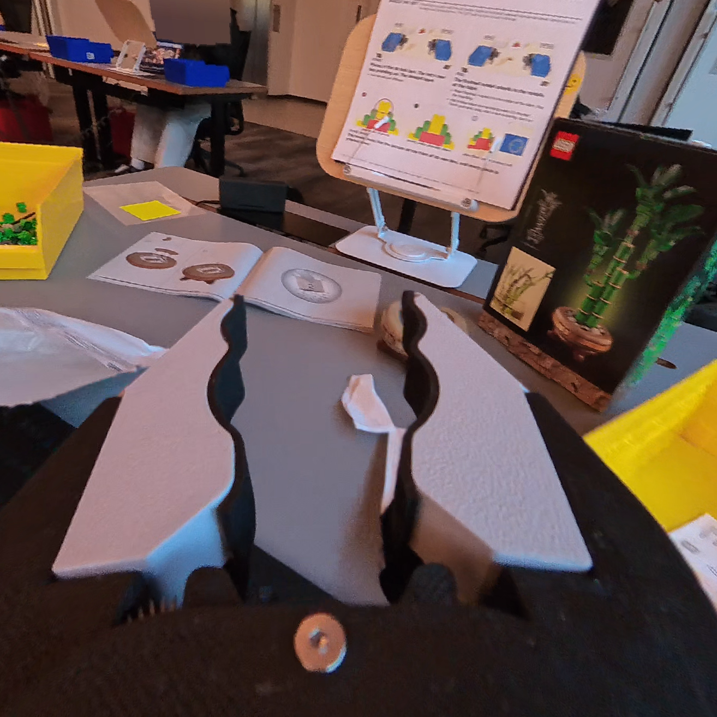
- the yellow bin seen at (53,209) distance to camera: 0.53 m
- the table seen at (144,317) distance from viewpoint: 0.51 m
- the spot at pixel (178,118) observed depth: 2.62 m
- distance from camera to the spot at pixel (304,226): 0.83 m
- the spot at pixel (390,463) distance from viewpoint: 0.38 m
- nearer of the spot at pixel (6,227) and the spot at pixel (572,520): the spot at pixel (572,520)
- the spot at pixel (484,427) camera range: 0.09 m
